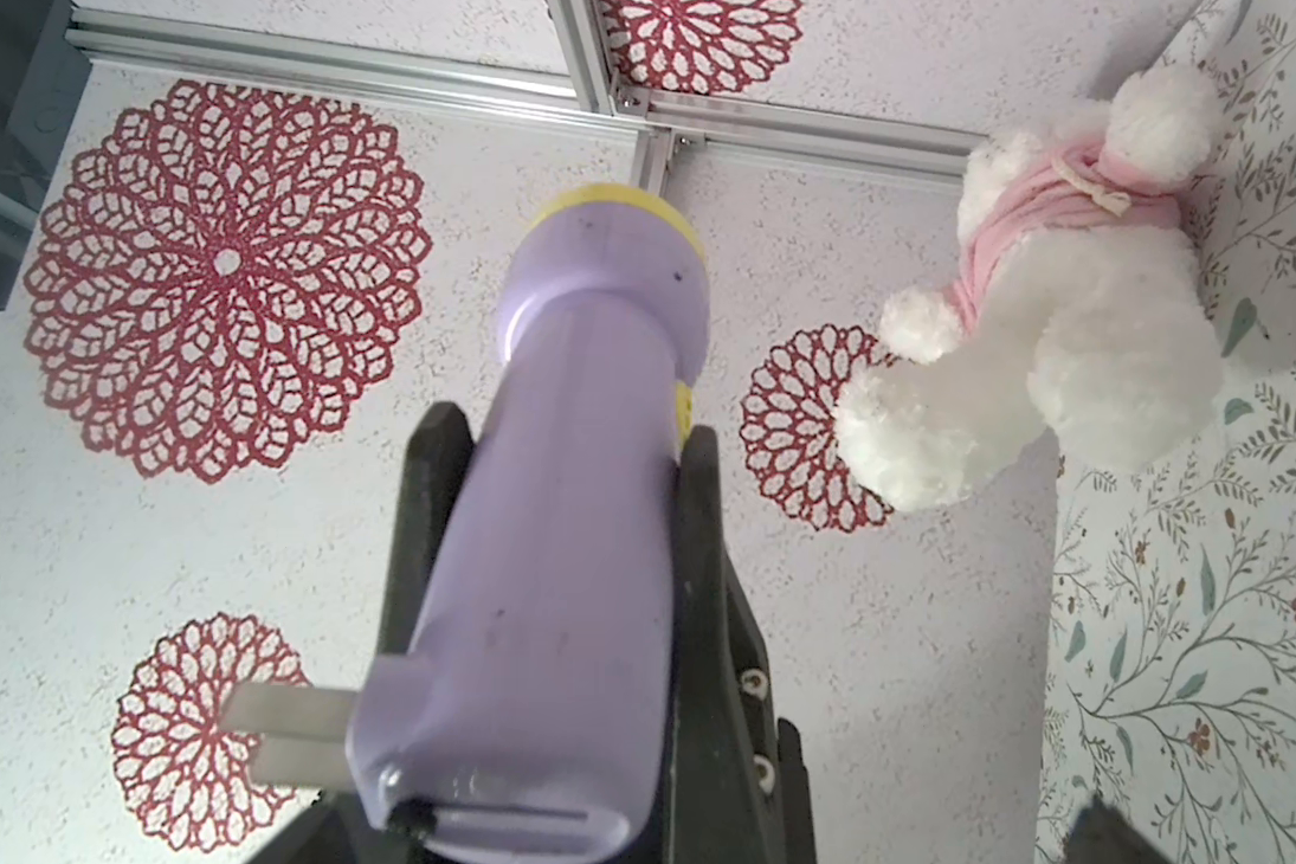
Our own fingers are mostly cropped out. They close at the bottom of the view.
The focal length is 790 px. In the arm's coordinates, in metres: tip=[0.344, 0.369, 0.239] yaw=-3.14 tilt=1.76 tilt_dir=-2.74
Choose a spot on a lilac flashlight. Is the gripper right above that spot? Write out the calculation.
Lilac flashlight: at (509, 723)
Spot straight below the gripper: (714, 859)
Gap right in the image: about 0.005 m (measured in the arm's xy plane; from this camera angle, the point appears left of the landing spot)
Gap up in the image: about -0.013 m (measured in the arm's xy plane; from this camera angle, the point appears above the landing spot)
Image right, in the arm's axes = (cos(yaw), sin(yaw)) = (cos(-3.14), sin(-3.14)) = (-1.000, -0.002)
Image up, in the arm's axes = (-sin(yaw), cos(yaw)) = (0.002, -1.000)
Move = gap right * image right + gap up * image up = 0.005 * (-1.000, -0.002) + (-0.013) * (0.002, -1.000) = (-0.005, 0.013) m
Goal = tip + move = (0.344, 0.369) + (-0.005, 0.013) = (0.339, 0.382) m
Length of the move = sqrt((-0.005)^2 + 0.013^2) = 0.014 m
Lined up (within 0.02 m)? 0.014 < 0.02, so yes
